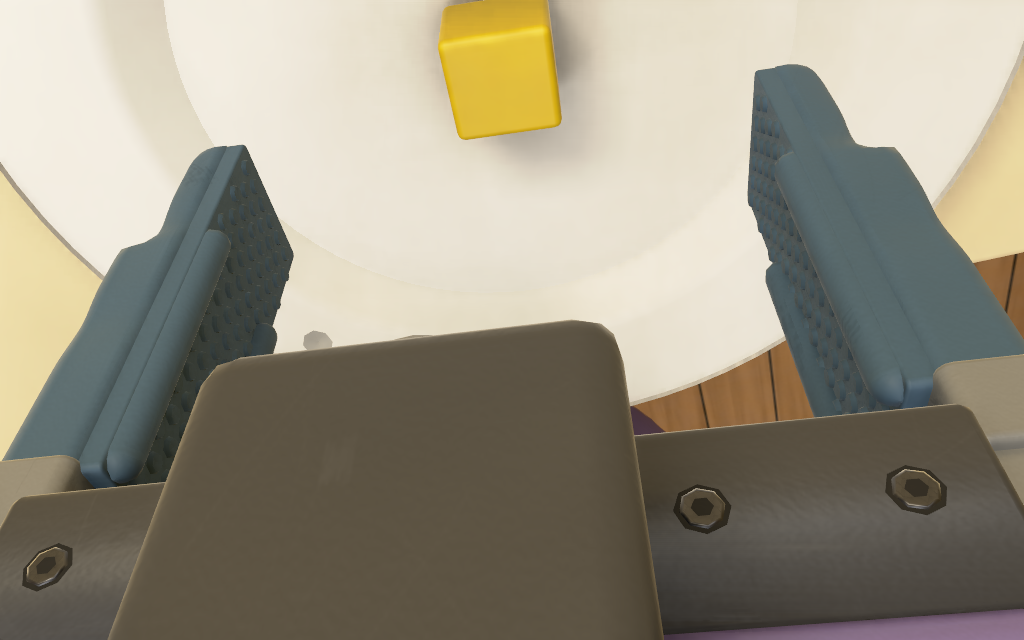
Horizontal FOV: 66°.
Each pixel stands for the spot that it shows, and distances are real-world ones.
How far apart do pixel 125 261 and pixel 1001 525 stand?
0.400 feet

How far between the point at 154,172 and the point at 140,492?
0.521ft

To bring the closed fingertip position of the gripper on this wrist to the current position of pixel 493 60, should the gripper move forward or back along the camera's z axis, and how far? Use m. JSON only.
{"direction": "forward", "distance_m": 0.025}

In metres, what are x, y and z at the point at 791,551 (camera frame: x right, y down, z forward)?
(0.023, 0.019, 0.065)

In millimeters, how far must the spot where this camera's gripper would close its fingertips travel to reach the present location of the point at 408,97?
68

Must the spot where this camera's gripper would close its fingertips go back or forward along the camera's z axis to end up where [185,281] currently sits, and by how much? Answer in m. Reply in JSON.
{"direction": "back", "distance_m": 0.034}

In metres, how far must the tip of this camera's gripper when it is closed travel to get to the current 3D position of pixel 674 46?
0.07

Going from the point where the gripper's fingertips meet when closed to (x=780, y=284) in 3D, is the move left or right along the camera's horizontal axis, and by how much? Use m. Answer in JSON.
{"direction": "right", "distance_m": 0.047}

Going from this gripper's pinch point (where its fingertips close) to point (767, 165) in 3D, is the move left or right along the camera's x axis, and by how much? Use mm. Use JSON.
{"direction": "right", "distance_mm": 46}

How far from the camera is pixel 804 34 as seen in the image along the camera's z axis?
198mm

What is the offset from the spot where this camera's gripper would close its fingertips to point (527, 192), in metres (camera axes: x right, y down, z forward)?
(0.006, -0.008, 0.077)

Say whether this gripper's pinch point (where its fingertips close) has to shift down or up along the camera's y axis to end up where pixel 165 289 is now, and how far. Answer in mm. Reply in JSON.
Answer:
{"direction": "down", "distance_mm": 25}

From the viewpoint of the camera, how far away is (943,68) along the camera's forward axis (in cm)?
19.4

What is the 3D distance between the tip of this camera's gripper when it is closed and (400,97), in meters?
0.07

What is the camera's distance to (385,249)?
247 millimetres

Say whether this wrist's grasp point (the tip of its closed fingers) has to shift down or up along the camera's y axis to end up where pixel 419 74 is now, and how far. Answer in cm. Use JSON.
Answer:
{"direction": "up", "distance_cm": 3.5}

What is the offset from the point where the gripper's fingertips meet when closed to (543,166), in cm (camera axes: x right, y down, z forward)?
(1.1, -1.4, 7.1)

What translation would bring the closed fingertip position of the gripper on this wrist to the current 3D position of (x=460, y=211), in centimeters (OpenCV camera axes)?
(-1.4, -0.3, 8.1)

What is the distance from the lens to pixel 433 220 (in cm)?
23.9
